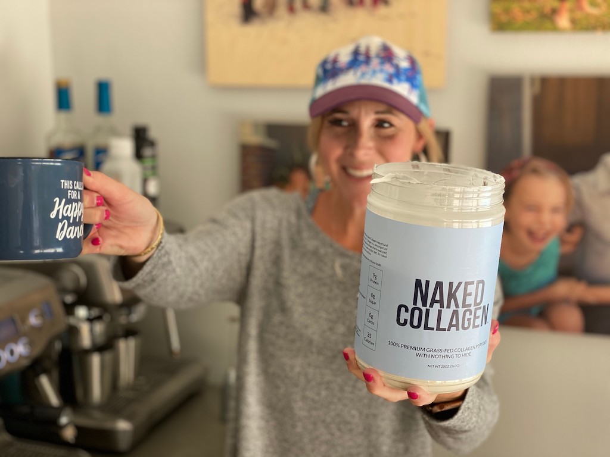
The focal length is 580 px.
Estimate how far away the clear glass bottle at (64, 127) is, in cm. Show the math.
Edge pixels: (66, 79), (66, 159)
True size: about 18.0 cm
Size in pixels = 159 - 79 = 80 px
Depth = focal length * true size / size in pixels = 580 * 18.0 / 80 = 130.5 cm
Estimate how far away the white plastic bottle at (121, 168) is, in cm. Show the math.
Edge pixels: (129, 137), (129, 188)
True size: about 10.7 cm
Size in pixels = 188 - 137 = 51 px
Depth = focal length * true size / size in pixels = 580 * 10.7 / 51 = 121.7 cm
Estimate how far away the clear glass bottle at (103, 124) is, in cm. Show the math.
Edge pixels: (109, 79), (98, 170)
True size: about 21.2 cm
Size in pixels = sqrt((109 - 98)^2 + (170 - 79)^2) = 92 px
Depth = focal length * true size / size in pixels = 580 * 21.2 / 92 = 133.7 cm
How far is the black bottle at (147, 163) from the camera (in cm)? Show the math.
Edge pixels: (146, 125), (154, 205)
True size: about 17.6 cm
Size in pixels = sqrt((154 - 146)^2 + (205 - 125)^2) = 80 px
Depth = focal length * true size / size in pixels = 580 * 17.6 / 80 = 127.6 cm
